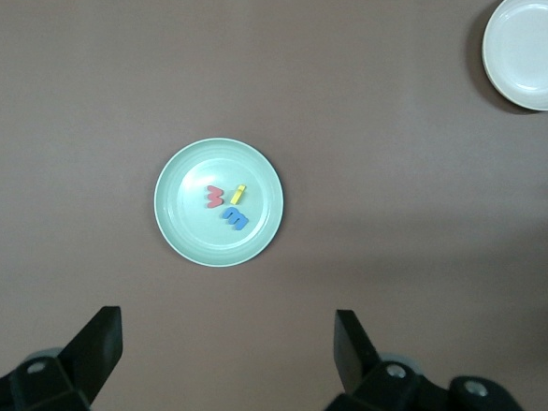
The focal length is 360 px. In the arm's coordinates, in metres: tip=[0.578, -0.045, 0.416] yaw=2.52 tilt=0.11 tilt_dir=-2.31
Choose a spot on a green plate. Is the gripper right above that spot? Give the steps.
Green plate: at (214, 233)
Going straight down, the gripper lands at: (243, 234)
Gap right in the image ≈ -0.046 m
Gap up in the image ≈ 0.003 m
Image right, in the arm's axes = (cos(yaw), sin(yaw)) = (cos(2.52), sin(2.52)) = (-0.813, 0.582)
Image up, in the arm's axes = (-sin(yaw), cos(yaw)) = (-0.582, -0.813)
Move = gap right × image right + gap up × image up = -0.046 × (-0.813, 0.582) + 0.003 × (-0.582, -0.813) = (0.036, -0.029) m
Goal = tip + move = (0.578, -0.045) + (0.036, -0.029) = (0.614, -0.074) m
Distance to move = √(0.036² + (-0.029)²) = 0.046 m
Lined up (within 0.02 m)? 0.046 ≥ 0.02, so no
